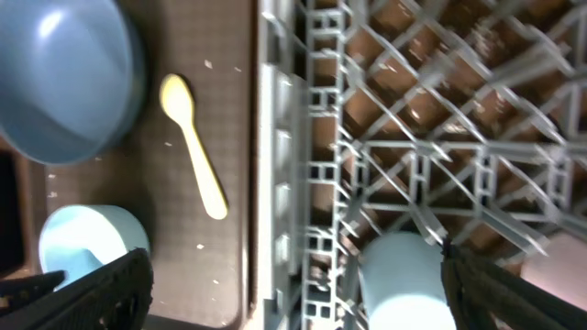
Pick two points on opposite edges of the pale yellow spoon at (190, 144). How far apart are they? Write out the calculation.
Physical span ≈ 16.0 cm
Endpoints: (168, 75), (215, 218)
Apparent span = sqrt((215 - 168)^2 + (218 - 75)^2) = 151 px
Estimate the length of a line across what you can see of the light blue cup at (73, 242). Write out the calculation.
Physical span ≈ 11.0 cm
Endpoints: (39, 257), (134, 216)
Apparent span = sqrt((134 - 39)^2 + (257 - 216)^2) = 103 px
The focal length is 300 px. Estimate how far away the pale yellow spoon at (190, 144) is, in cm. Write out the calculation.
Distance from the camera = focal length * physical span / apparent span = 300 * 16.0 / 151 = 31.8 cm
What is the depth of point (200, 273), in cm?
33.1
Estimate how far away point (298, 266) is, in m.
0.26
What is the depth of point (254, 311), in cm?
31.3
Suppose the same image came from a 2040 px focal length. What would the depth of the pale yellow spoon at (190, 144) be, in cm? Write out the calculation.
Distance from the camera = focal length * physical span / apparent span = 2040 * 16.0 / 151 = 216.2 cm
